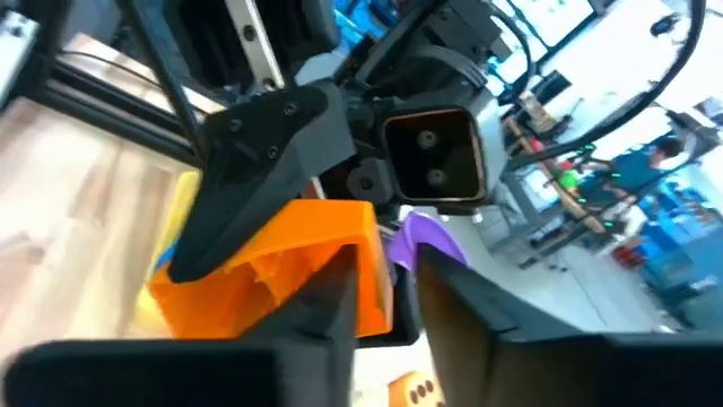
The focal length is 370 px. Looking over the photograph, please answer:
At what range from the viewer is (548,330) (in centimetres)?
5.9

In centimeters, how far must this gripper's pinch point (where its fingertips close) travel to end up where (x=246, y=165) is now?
6.2

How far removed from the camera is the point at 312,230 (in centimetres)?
9.9

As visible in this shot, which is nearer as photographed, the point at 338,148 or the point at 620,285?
the point at 338,148

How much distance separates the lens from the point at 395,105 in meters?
0.168

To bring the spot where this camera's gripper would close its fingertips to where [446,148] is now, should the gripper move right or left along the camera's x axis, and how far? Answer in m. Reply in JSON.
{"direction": "right", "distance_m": 0.028}

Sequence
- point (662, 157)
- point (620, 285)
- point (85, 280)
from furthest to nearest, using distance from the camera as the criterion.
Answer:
point (620, 285), point (662, 157), point (85, 280)

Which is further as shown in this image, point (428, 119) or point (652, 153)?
point (652, 153)

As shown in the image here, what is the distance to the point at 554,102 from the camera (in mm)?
4232

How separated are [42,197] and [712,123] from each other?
4.875 metres

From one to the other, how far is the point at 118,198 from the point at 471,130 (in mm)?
448

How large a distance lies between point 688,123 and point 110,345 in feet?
15.604

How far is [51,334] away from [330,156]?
353mm

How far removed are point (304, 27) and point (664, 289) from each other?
6.057m

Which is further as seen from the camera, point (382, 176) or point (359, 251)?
point (382, 176)

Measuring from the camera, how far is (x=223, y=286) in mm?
114

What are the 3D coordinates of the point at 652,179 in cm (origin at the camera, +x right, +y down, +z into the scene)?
(285.1, -21.1, 354.0)

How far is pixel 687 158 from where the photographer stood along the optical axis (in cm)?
351.9

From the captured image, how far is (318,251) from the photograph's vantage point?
0.351 ft

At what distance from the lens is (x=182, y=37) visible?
0.144 meters

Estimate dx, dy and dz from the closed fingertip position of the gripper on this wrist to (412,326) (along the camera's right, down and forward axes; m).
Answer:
(0.016, 0.044, 0.074)

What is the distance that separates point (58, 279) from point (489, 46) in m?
0.425

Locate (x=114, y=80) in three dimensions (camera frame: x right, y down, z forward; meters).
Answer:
(-0.360, -0.176, 0.535)

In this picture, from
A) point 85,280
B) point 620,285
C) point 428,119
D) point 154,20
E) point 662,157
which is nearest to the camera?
point 428,119

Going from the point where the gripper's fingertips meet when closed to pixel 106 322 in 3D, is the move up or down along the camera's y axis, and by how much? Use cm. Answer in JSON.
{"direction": "down", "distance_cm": 10.1}

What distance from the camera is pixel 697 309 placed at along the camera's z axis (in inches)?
176.68

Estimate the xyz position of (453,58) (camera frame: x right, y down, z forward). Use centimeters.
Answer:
(5.0, -7.5, 19.4)
